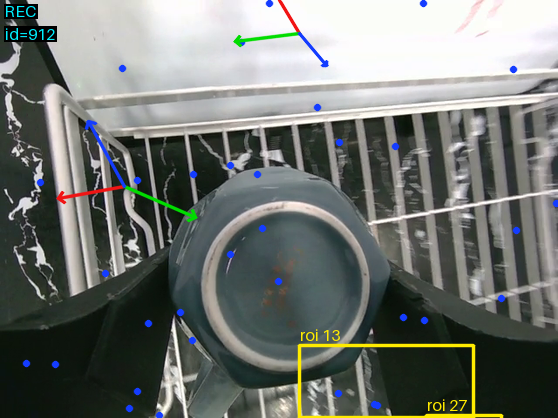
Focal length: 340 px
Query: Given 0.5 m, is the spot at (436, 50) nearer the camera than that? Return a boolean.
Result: true
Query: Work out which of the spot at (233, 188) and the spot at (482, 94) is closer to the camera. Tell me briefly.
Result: Looks like the spot at (233, 188).
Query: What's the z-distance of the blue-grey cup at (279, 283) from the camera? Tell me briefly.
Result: 0.092 m, roughly.
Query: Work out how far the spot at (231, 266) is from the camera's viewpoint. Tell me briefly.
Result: I'd estimate 0.091 m.
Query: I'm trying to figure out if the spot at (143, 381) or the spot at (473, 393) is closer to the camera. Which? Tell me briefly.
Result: The closer one is the spot at (473, 393).
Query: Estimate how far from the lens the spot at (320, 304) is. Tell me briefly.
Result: Maybe 0.093 m.
